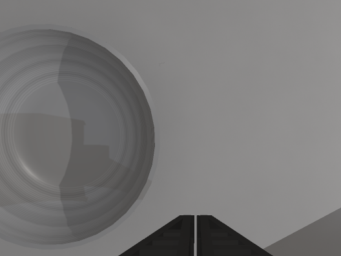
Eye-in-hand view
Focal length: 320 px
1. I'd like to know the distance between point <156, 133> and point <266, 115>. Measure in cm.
Straight line: 7.9 centimetres.
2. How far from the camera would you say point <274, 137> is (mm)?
About 218 millimetres from the camera.
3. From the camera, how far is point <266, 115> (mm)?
I'd say 217 millimetres.
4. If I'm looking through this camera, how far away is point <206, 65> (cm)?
It's roughly 21.9 centimetres from the lens.
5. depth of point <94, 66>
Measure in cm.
Looks like 21.4 centimetres.
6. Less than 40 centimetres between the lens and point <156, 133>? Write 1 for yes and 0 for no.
1
